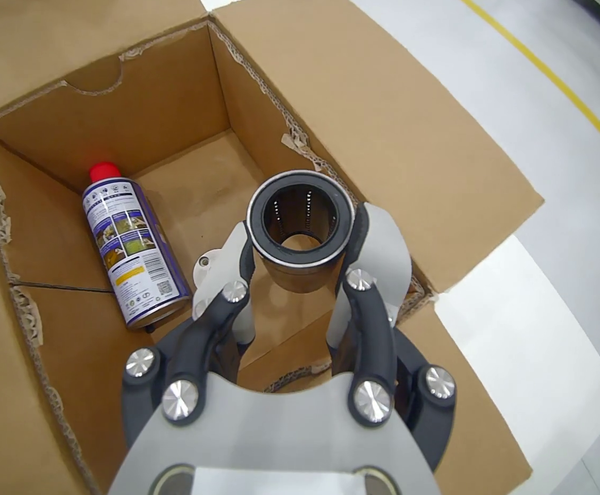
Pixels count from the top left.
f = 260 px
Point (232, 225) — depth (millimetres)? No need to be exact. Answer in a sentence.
It's 323 mm away.

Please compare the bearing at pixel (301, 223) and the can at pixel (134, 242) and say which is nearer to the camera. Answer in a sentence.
I'd say the bearing.

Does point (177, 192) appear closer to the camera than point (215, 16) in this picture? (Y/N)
N

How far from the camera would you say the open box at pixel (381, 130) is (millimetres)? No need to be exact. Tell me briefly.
186 mm or so.

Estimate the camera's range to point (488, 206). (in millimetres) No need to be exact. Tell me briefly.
Roughly 178 mm from the viewpoint.

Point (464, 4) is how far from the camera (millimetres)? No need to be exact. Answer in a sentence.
It's 1453 mm away.

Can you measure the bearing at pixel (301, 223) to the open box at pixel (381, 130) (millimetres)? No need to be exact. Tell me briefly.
Around 102 mm.

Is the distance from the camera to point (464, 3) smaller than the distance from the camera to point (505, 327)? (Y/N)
N

